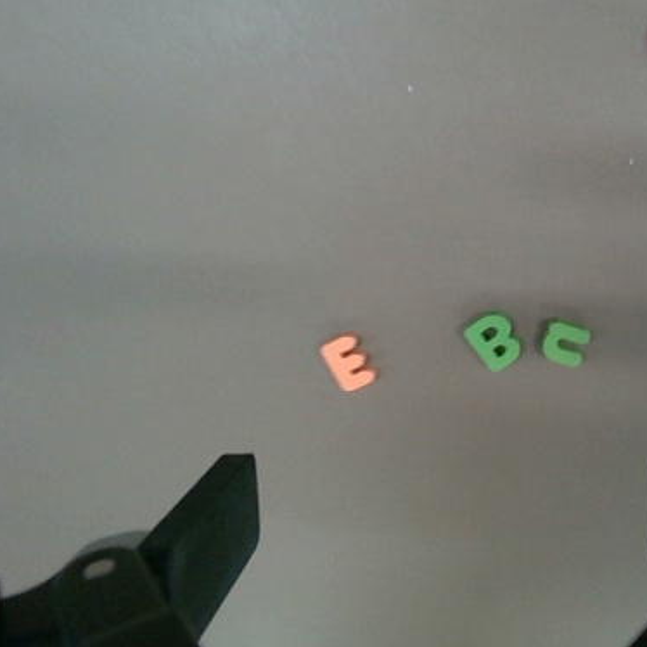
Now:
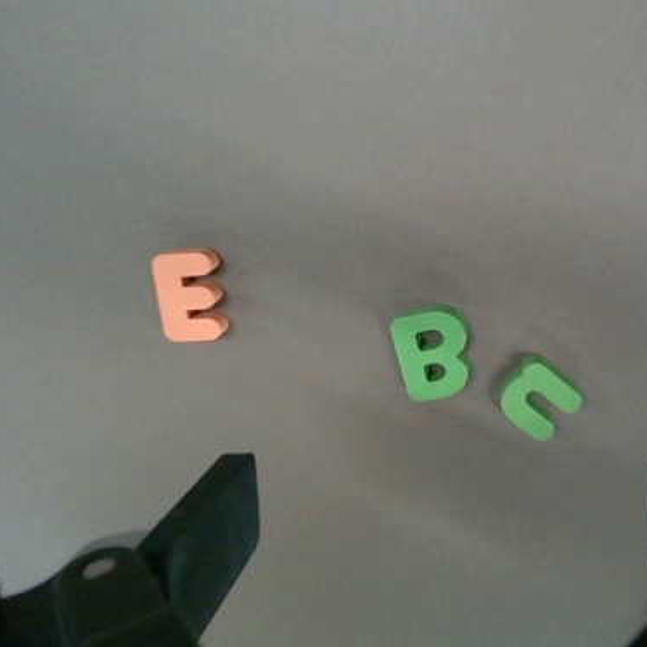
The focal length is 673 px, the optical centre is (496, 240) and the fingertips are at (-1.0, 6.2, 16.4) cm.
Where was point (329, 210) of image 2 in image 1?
[406, 284]
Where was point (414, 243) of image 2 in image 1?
[459, 283]
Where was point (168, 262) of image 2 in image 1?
[329, 347]
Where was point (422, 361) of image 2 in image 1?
[490, 347]
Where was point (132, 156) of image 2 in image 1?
[287, 298]
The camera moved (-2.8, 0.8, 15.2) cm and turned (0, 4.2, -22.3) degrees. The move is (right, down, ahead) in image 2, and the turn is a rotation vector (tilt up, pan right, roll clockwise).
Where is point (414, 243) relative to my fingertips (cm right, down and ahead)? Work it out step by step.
In image 1: (459, 283)
Lens distortion: small, but the point shifts too little to triangulate reliably
Estimated depth ~ 23.1 cm
Right of the camera = (x - centre x) * depth / focal length = (414 - 496) * 23.1 / 673 = -2.8 cm
Down from the camera = (y - centre y) * depth / focal length = (243 - 240) * 23.1 / 673 = 0.1 cm
From the fingertips = (right, down, depth) - fingertips = (-2.8, 0.1, 23.1) - (-1.0, 6.2, 16.4) = (-1.8, -6.1, 6.7) cm
Between the fingers? no
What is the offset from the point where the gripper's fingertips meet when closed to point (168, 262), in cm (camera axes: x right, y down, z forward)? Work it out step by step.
In image 1: (329, 347)
Lens distortion: small
Without the rotation = (329, 347) rotated by (0, -4.2, 22.3) degrees = (248, 267)
Shift in x = 248 - 168 = 80 px
Pixels from centre = 248 - 496 = -248 px
Depth = (focal length * move right - pixels from centre * move ahead) / shift = (673 * (-2.8) - (-248) * 15.2) / 80 = (-1884.4 - (-3769.6)) / 80 = 1885.2 / 80 = 23.6 cm
Right of the camera = (x - centre x) * depth / focal length = (168 - 496) * 23.6 / 673 = -11.5 cm
Down from the camera = (y - centre y) * depth / focal length = (262 - 240) * 23.6 / 673 = 0.8 cm
From the fingertips = (right, down, depth) - fingertips = (-11.5, 0.8, 23.6) - (-1.0, 6.2, 16.4) = (-10.5, -5.4, 7.2) cm
Between the fingers? no
